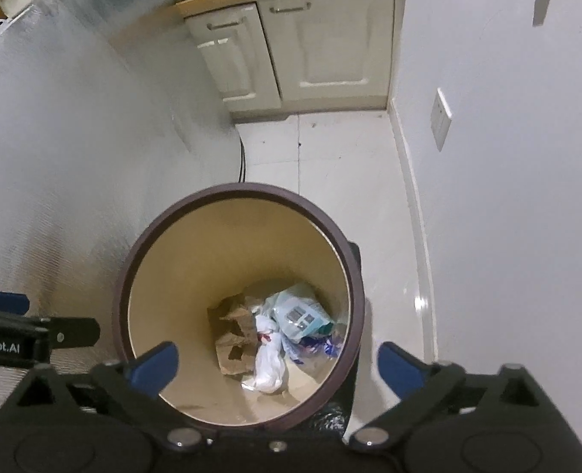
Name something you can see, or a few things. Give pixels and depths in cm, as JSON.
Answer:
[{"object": "wrapper", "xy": [299, 312], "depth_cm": 43.4}, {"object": "brown paper", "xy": [235, 333], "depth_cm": 48.4}, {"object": "white bag", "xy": [271, 365], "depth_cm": 44.6}]

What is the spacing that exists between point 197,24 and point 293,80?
340 millimetres

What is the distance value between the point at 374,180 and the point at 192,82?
55.5 centimetres

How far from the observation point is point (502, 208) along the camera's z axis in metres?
0.355

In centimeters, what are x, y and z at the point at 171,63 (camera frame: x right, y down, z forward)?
(-24.3, -37.0, 56.6)

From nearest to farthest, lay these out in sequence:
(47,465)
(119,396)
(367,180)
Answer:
(47,465)
(119,396)
(367,180)

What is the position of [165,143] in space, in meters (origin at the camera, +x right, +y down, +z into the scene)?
(-0.234, -0.179, 0.551)

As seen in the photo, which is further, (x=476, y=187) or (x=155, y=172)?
(x=155, y=172)

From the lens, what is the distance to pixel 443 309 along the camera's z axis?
23.59 inches

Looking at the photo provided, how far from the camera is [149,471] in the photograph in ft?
0.128

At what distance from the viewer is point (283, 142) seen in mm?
991

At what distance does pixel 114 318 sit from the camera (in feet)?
0.916

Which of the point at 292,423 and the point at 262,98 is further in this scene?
the point at 262,98

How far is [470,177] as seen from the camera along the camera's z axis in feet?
1.476

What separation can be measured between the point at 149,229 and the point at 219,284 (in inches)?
6.72

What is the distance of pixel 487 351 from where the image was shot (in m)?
0.385

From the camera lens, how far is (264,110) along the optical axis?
99.7 cm

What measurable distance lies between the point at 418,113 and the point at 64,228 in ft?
2.452
